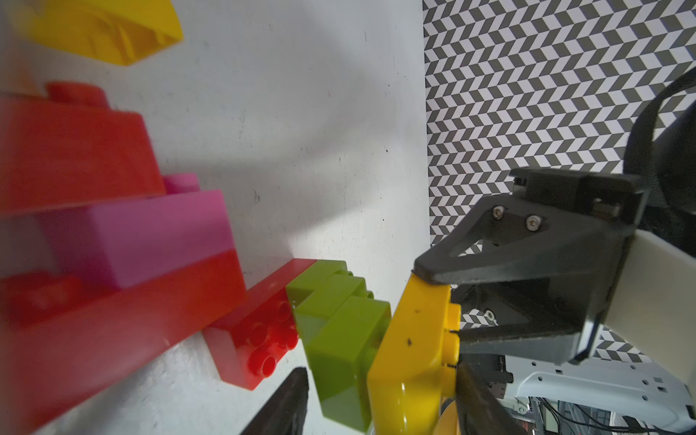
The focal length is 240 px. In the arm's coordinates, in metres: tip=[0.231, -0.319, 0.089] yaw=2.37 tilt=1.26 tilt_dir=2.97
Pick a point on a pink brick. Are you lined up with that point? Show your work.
Pink brick: pixel (119, 243)
Going straight down, the gripper lands at: (278, 355)
Error right in the image ≈ -0.062 m
Error up in the image ≈ 0.045 m
Image right, in the arm's axes = (cos(yaw), sin(yaw)) = (cos(2.37), sin(2.37)) = (-0.717, 0.697)
Image up, in the arm's axes = (-sin(yaw), cos(yaw)) = (-0.697, -0.717)
Move = error right × image right + error up × image up = -0.062 × (-0.717, 0.697) + 0.045 × (-0.697, -0.717) = (0.013, -0.075) m
Target = tip + move = (0.231, -0.319) + (0.013, -0.075) = (0.244, -0.394) m
Length of the move = √(0.013² + (-0.075)²) = 0.076 m
Lined up (within 0.02 m)? 0.076 ≥ 0.02, so no
